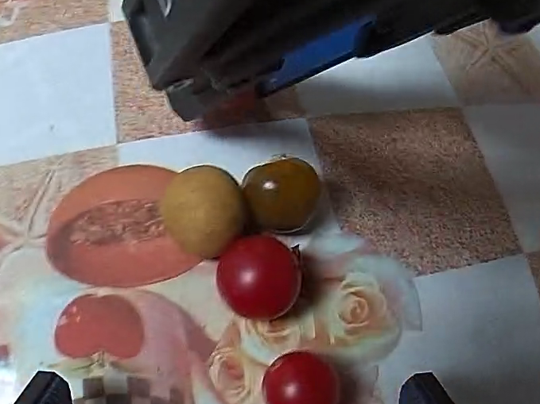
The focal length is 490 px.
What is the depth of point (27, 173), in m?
0.154
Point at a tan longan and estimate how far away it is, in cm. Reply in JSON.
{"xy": [203, 212], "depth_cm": 12.9}
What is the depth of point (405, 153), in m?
0.164
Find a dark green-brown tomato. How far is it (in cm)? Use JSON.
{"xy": [281, 194], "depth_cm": 13.5}
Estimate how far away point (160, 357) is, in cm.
13.4
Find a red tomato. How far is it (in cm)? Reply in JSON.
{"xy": [301, 388], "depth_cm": 11.6}
